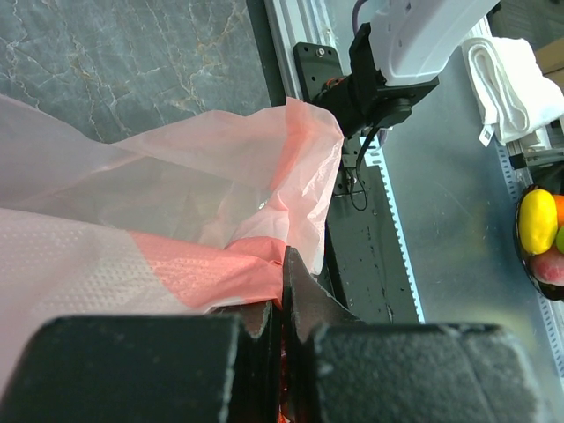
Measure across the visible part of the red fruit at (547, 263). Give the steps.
Actual size ~ 5.8 cm
Endpoints: (547, 251), (547, 283)
Size in the image = 283 - 251 = 32 px
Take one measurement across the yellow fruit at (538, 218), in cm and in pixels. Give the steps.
Actual size ~ 11.4 cm
Endpoints: (538, 189), (538, 254)
Size in the image = 254 - 189 = 65 px
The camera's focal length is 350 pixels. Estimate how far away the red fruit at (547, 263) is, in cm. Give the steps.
Depth = focal length * actual size / size in the image = 350 * 5.8 / 32 = 63.4 cm
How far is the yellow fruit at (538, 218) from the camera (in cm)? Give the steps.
Depth = focal length * actual size / size in the image = 350 * 11.4 / 65 = 61.4 cm
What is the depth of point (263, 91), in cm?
40.1
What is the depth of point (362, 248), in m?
0.435
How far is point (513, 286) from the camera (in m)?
0.615
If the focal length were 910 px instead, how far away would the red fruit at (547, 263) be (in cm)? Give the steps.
Depth = focal length * actual size / size in the image = 910 * 5.8 / 32 = 164.9 cm
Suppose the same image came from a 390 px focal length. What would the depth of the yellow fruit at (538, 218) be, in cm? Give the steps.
Depth = focal length * actual size / size in the image = 390 * 11.4 / 65 = 68.4 cm
